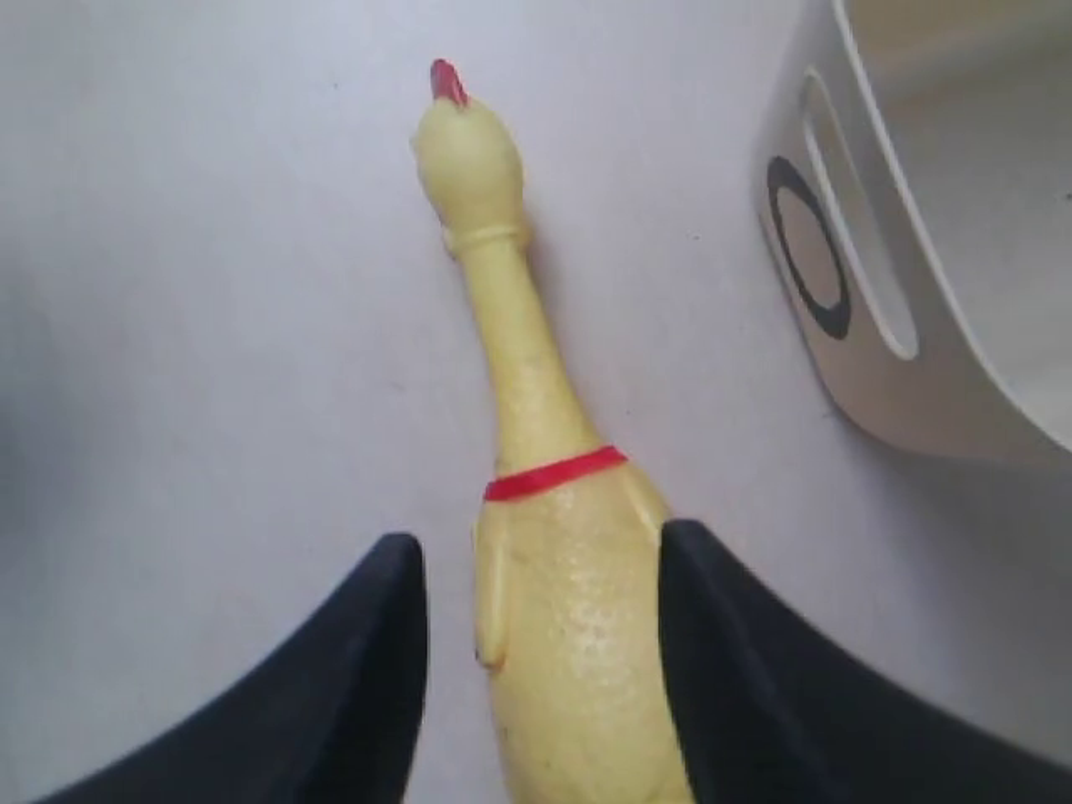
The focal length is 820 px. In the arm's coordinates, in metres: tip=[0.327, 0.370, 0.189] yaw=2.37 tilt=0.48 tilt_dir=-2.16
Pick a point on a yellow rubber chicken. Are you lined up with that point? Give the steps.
Yellow rubber chicken: at (572, 515)
Spot straight below the gripper: (570, 527)
Offset right in the picture ≈ 0.001 m
Offset up in the picture ≈ 0.004 m
Picture right, in the arm's axes = (cos(yaw), sin(yaw)) = (cos(2.37), sin(2.37)) = (-0.717, 0.697)
Picture up, in the arm's axes = (-sin(yaw), cos(yaw)) = (-0.697, -0.717)
Move = offset right × picture right + offset up × picture up = 0.001 × (-0.717, 0.697) + 0.004 × (-0.697, -0.717) = (-0.004, -0.002) m
Goal = tip + move = (0.327, 0.370) + (-0.004, -0.002) = (0.323, 0.368) m
Distance to move = √((-0.004)² + (-0.002)²) = 0.004 m
Lined up (within 0.02 m)? 0.004 < 0.02, so yes
